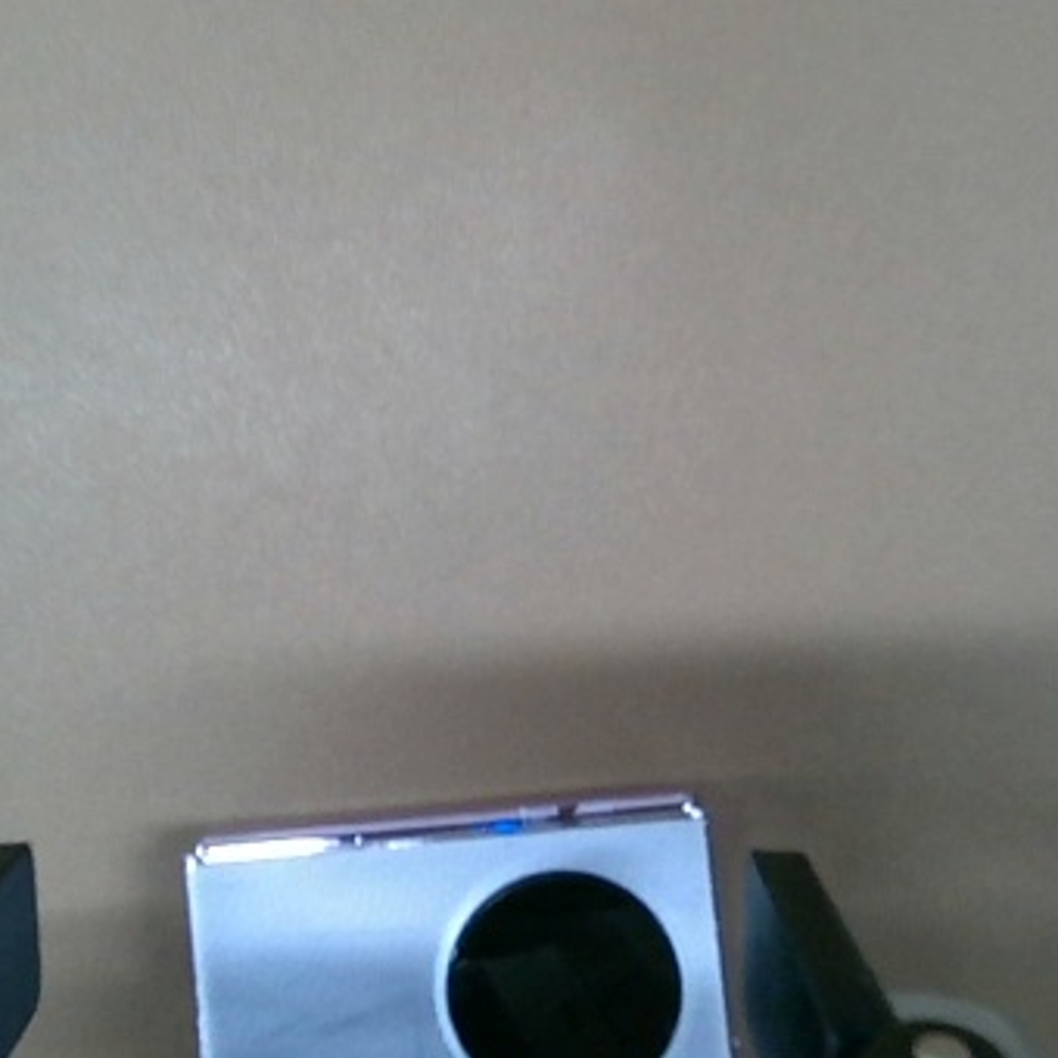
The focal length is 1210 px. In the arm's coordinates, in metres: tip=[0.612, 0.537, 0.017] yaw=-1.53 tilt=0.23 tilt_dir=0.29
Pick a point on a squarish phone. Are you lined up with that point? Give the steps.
Squarish phone: at (455, 1012)
Where the gripper would land: (408, 867)
Gap right in the picture ≈ 0.006 m
Gap up in the picture ≈ -0.020 m
Picture right, in the arm's axes = (cos(yaw), sin(yaw)) = (cos(-1.53), sin(-1.53)) = (0.041, -0.999)
Picture up, in the arm's axes = (-sin(yaw), cos(yaw)) = (0.999, 0.041)
Move = gap right * picture right + gap up * picture up = 0.006 * (0.041, -0.999) + (-0.020) * (0.999, 0.041) = (-0.020, -0.007) m
New position = tip + move = (0.612, 0.537) + (-0.020, -0.007) = (0.592, 0.530) m
Length of the move = sqrt((-0.020)^2 + (-0.007)^2) = 0.021 m
Lined up (within 0.02 m)? 0.021 >= 0.02, so no
